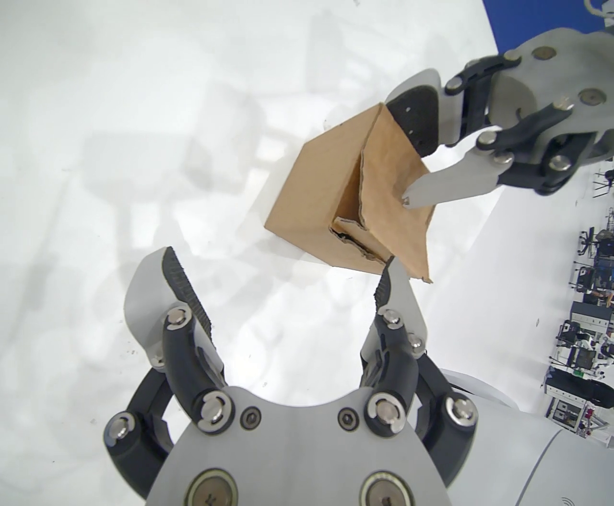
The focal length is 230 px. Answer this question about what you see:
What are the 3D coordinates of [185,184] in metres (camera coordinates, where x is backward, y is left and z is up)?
(-0.151, 0.075, 0.050)

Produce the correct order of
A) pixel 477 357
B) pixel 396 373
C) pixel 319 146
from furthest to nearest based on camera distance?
pixel 477 357, pixel 319 146, pixel 396 373

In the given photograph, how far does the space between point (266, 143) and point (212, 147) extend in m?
0.041

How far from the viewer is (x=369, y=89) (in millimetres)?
219

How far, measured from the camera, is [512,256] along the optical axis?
2.346 meters

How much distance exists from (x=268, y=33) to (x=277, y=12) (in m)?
0.020

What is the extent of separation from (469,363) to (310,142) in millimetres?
2820

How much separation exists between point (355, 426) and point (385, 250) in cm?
9.1

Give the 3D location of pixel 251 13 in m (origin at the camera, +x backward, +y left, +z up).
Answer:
(-0.155, 0.034, 0.179)

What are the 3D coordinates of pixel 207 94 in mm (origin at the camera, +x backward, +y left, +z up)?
(-150, 61, 111)

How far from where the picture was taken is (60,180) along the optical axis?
0.118m

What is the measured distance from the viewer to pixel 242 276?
179 mm

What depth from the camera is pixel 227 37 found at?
0.492 feet

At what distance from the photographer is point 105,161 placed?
5.02 inches

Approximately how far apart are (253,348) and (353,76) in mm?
262

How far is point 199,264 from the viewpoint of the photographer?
0.162m

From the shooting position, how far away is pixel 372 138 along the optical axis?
124 mm

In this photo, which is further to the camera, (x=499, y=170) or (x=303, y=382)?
(x=303, y=382)

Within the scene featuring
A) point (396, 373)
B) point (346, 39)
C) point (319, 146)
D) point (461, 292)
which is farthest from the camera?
point (461, 292)

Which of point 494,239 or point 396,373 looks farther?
point 494,239

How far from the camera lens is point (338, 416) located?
60 mm

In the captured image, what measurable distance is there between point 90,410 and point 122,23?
0.790 ft

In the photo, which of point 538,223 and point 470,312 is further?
point 538,223
